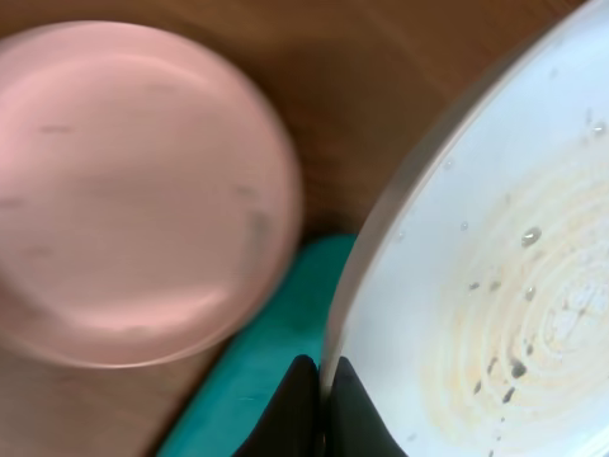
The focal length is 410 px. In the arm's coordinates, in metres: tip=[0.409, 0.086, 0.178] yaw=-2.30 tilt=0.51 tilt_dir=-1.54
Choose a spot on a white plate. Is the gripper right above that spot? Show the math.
White plate: pixel (528, 316)
Going straight down, the gripper lands at: (212, 253)
Gap right in the picture ≈ 0.066 m
Gap up in the picture ≈ 0.006 m, after correcting for the viewing angle (in raw pixels, the point is below the landing spot)
Picture right, in the arm's axes = (cos(yaw), sin(yaw)) = (cos(-2.30), sin(-2.30)) = (-0.666, -0.746)
Picture up, in the arm's axes = (-sin(yaw), cos(yaw)) = (0.746, -0.666)
Move = gap right × picture right + gap up × picture up = 0.066 × (-0.666, -0.746) + 0.006 × (0.746, -0.666) = (-0.039, -0.053) m
Target = tip + move = (0.409, 0.086) + (-0.039, -0.053) = (0.370, 0.033) m
Distance to move = √((-0.039)² + (-0.053)²) = 0.066 m
Lined up (within 0.02 m)? 0.066 ≥ 0.02, so no
